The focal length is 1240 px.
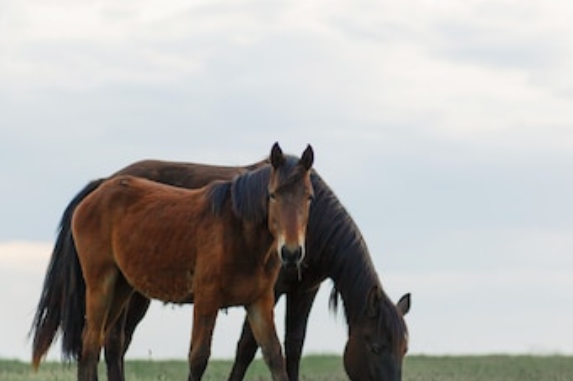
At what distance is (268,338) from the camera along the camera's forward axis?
11130mm

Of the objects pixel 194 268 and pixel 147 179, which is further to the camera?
pixel 147 179

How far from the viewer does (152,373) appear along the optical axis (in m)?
19.1

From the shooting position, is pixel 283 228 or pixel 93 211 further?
pixel 93 211

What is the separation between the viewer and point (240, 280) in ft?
36.4

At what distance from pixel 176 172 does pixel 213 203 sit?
10.4ft

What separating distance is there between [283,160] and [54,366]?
429 inches

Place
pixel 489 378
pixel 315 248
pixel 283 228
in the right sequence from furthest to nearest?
1. pixel 489 378
2. pixel 315 248
3. pixel 283 228

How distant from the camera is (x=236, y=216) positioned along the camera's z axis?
11.1 m

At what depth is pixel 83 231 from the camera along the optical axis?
12455mm

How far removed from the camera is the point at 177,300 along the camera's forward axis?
38.8 ft

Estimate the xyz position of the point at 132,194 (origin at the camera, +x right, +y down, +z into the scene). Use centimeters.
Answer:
(-152, 4, 1231)

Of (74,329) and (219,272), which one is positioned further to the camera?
(74,329)

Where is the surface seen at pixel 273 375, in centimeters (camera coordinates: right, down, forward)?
(-11, 166, 1114)

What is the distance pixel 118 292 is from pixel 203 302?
1.75 m

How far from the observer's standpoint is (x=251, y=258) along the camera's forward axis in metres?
11.1

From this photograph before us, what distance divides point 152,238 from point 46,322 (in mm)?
2580

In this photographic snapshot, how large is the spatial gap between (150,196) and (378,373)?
280cm

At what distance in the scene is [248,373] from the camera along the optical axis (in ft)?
64.5

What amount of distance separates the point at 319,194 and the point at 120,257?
6.70 ft

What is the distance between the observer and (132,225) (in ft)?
39.3

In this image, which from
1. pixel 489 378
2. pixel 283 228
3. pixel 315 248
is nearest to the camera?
pixel 283 228

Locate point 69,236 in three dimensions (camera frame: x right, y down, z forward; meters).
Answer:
(-2.33, 0.50, 13.46)
